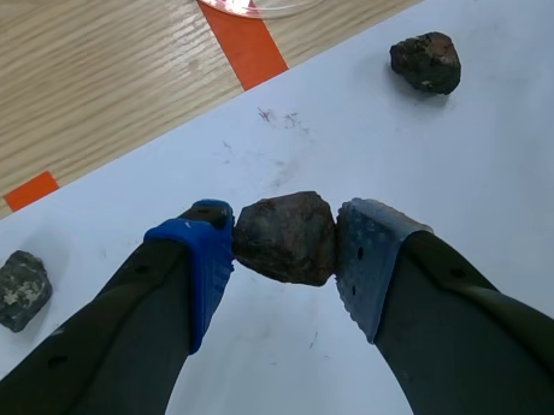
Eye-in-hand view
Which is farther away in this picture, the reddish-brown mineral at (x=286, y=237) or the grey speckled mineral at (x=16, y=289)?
grey speckled mineral

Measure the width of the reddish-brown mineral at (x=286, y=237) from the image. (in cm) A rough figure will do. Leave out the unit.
3

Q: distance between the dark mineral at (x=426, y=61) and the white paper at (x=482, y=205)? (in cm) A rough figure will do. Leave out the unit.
6

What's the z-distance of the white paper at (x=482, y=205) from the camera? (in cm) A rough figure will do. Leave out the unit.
19

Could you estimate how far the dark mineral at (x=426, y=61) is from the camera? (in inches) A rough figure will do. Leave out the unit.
7

